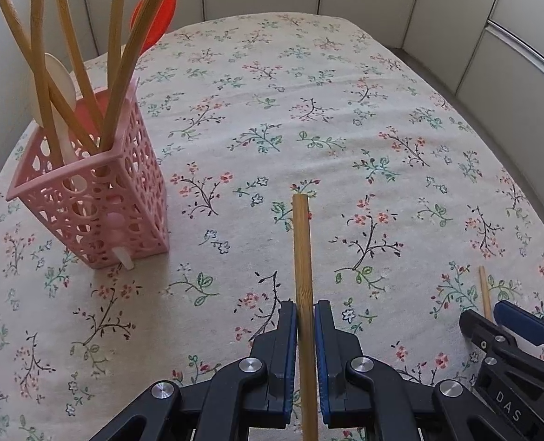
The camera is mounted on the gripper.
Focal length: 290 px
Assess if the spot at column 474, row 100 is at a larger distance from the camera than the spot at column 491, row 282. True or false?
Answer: True
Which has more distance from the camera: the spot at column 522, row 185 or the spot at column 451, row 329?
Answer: The spot at column 522, row 185
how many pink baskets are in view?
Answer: There is one pink basket.
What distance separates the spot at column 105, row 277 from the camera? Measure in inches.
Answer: Around 7 in
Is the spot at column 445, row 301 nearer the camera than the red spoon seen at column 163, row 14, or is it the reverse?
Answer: The red spoon seen at column 163, row 14
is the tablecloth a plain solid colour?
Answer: No, it has a floral print on a white background.
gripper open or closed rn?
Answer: Closed, or nearly so
